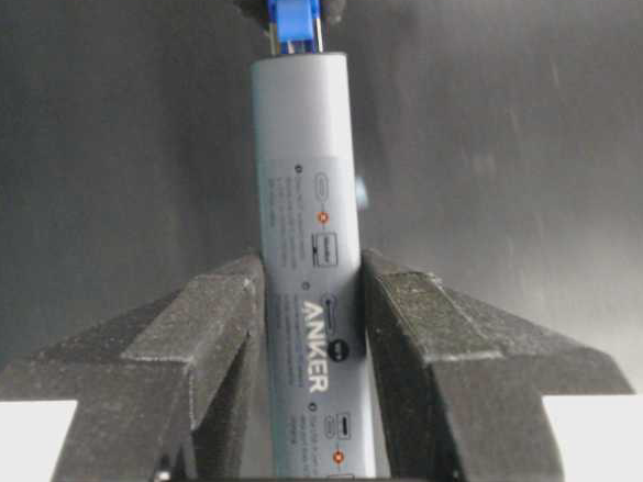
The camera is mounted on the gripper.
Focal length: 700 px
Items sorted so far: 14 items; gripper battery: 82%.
[request] What distance is the hub near column 310, row 281 from the camera at in cm?
[reply] 14.7
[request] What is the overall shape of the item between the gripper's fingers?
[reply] A long, slim bar
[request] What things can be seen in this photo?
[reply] A slim silver-grey device with printed labelling, a blue plastic connector above it, two dark gripper fingers and a dark grey surface are in view.
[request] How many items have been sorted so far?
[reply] So far, 14 items have been sorted.
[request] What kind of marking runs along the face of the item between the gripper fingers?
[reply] It has a white brand name reading ANKER, along with small printed text and little diagrams with orange-red marks.
[request] Can you estimate how far point column 56, row 165 is from point column 323, row 329 in cm?
[reply] 11.4
